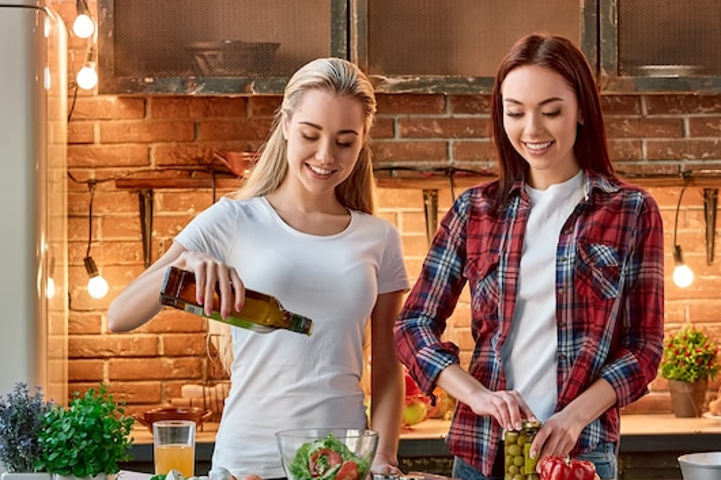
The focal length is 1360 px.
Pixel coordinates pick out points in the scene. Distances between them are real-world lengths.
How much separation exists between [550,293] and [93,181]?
2.14 meters

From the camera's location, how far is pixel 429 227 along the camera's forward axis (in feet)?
14.7

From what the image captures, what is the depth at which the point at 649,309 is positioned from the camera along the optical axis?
8.80 ft

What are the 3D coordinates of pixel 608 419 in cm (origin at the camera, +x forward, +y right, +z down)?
(268, 49, 35)

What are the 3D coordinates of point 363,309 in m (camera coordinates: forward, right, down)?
(2.77, 0.01, 0.14)

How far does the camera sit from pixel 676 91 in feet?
14.0

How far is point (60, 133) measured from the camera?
409 centimetres

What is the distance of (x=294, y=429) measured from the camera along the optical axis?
265cm

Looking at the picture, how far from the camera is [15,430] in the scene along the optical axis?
6.92 feet

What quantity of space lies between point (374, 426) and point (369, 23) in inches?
69.8

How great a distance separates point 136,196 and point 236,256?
174 centimetres

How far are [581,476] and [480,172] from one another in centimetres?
226

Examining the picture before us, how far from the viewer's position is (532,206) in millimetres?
2777

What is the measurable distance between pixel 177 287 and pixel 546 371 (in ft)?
2.48

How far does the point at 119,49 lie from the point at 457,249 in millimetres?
1764

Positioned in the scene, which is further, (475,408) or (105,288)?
(105,288)

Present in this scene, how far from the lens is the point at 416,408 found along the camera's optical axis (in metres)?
4.07

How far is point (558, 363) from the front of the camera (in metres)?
2.64

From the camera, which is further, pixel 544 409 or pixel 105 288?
pixel 105 288

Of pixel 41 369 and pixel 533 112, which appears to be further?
pixel 41 369

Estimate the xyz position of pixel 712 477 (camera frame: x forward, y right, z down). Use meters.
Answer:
(2.23, 0.58, 0.39)
